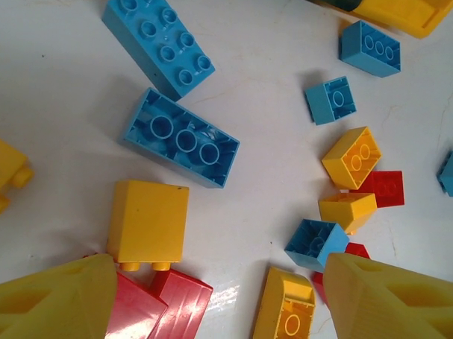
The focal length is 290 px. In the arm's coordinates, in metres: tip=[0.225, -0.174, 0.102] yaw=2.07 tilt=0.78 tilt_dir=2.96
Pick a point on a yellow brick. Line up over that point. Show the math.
Yellow brick: at (147, 223)
Spot straight below the gripper: (157, 245)
Offset right in the image ≈ -0.005 m
Offset up in the image ≈ 0.010 m
Image right, in the arm's axes = (cos(yaw), sin(yaw)) = (cos(2.07), sin(2.07)) = (-0.479, 0.878)
Image up, in the arm's axes = (-sin(yaw), cos(yaw)) = (-0.878, -0.479)
Move = offset right * image right + offset up * image up = -0.005 * (-0.479, 0.878) + 0.010 * (-0.878, -0.479) = (-0.006, -0.009) m
New position = tip + move = (0.225, -0.174) + (-0.006, -0.009) = (0.219, -0.183) m
Length of the move = sqrt((-0.006)^2 + (-0.009)^2) = 0.011 m
Lined up to begin with (within 0.02 m)? 0.011 < 0.02, so yes
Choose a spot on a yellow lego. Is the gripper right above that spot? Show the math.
Yellow lego: at (292, 317)
Spot straight below the gripper: (157, 245)
Offset right in the image ≈ 0.099 m
Offset up in the image ≈ -0.057 m
Image right, in the arm's axes = (cos(yaw), sin(yaw)) = (cos(2.07), sin(2.07)) = (-0.479, 0.878)
Image up, in the arm's axes = (-sin(yaw), cos(yaw)) = (-0.878, -0.479)
Move = offset right * image right + offset up * image up = 0.099 * (-0.479, 0.878) + (-0.057) * (-0.878, -0.479) = (0.003, 0.114) m
New position = tip + move = (0.225, -0.174) + (0.003, 0.114) = (0.228, -0.060) m
Length of the move = sqrt(0.003^2 + 0.114^2) = 0.114 m
Lined up (within 0.02 m)? 0.114 >= 0.02, so no
